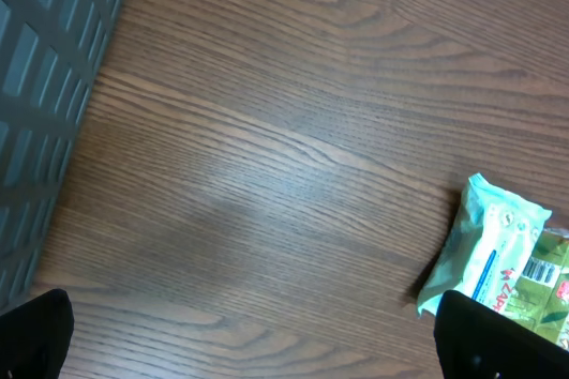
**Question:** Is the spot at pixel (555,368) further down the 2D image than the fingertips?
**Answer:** Yes.

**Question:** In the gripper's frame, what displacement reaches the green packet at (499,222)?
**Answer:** Right: 20.0 centimetres, down: 7.3 centimetres and forward: 16.3 centimetres.

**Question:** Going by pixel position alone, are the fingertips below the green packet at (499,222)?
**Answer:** Yes.

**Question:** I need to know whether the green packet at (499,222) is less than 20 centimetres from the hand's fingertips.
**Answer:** No.

